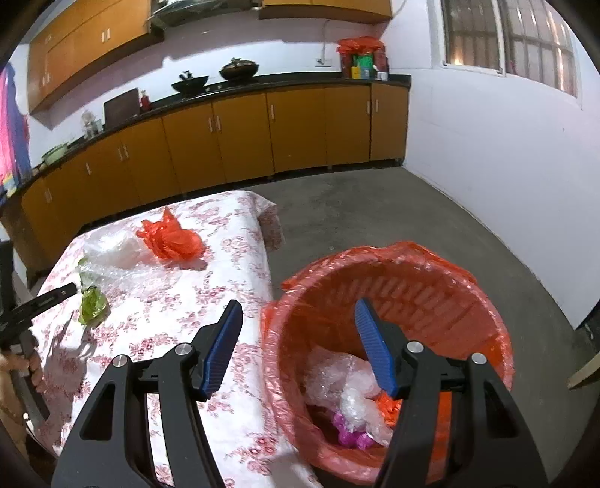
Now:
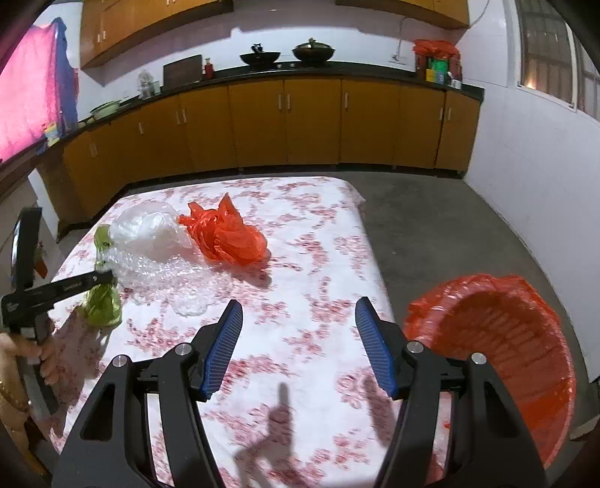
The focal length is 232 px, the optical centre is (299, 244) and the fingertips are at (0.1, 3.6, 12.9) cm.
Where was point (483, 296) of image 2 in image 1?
[362, 266]
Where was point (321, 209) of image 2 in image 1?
[218, 219]
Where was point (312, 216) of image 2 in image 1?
[209, 226]
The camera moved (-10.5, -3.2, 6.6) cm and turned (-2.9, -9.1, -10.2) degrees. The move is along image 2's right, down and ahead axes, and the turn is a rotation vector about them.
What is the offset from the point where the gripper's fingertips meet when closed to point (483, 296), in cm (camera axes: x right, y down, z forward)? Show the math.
Same point in image 1: (362, 266)
Lens distortion: too large to triangulate
Estimated depth ≈ 21.6 cm
Right of the camera ≈ 23.0 cm
Down from the camera ≈ 6.5 cm
Offset = (right, down, depth) - fingertips = (23.0, 6.5, 21.6) - (0.1, 3.6, 12.9) = (22.9, 2.9, 8.7) cm
If I closed now, would that point be between the fingertips? no
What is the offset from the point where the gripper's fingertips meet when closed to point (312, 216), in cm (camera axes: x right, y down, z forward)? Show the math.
Same point in image 1: (209, 226)
Lens distortion: too large to triangulate
Estimated depth ≈ 33.5 cm
Right of the camera = (x - centre x) * depth / focal length = (312 - 299) * 33.5 / 232 = 1.9 cm
Down from the camera = (y - centre y) * depth / focal length = (216 - 244) * 33.5 / 232 = -4.0 cm
Offset = (right, down, depth) - fingertips = (1.9, -4.0, 33.5) - (0.1, 3.6, 12.9) = (1.8, -7.6, 20.6) cm
If I closed now, would that point be between the fingertips? no
